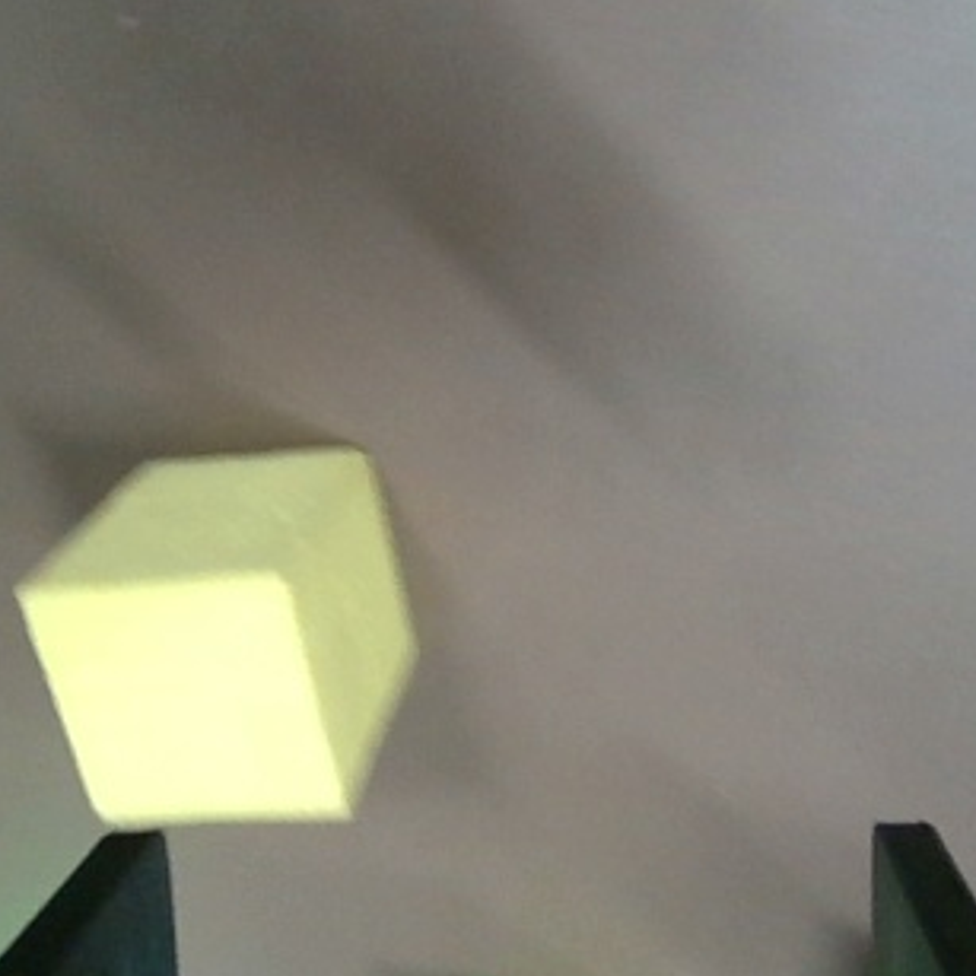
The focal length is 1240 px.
How far does the camera sit from the yellow cube at [220, 631]?
=> 9.6 inches.
how wide would u say the yellow cube at [220, 631] is
=> 3.4 inches.
